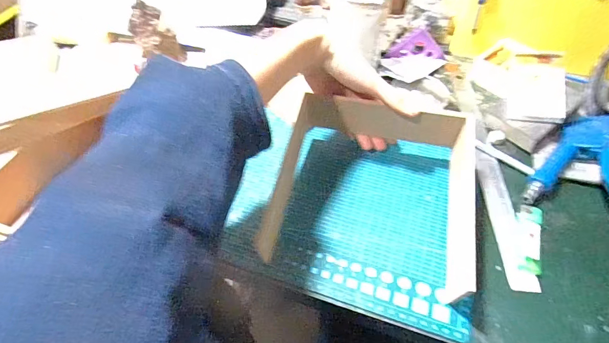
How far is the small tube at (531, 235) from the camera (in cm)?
36.3
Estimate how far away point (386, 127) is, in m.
0.33
